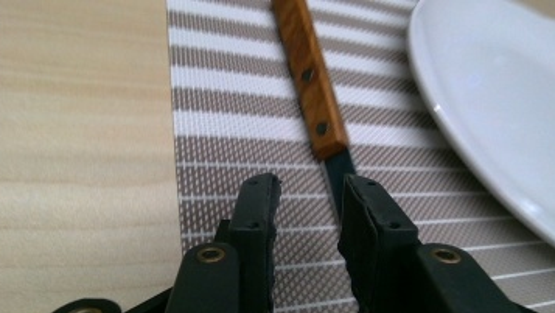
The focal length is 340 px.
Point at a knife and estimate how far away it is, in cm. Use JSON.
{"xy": [324, 120], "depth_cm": 13.4}
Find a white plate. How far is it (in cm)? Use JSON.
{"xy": [513, 80], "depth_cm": 21.1}
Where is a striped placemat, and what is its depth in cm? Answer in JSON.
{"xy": [241, 136], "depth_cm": 12.9}
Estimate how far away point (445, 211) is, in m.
0.14
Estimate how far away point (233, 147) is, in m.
0.12
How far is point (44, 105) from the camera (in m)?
0.11
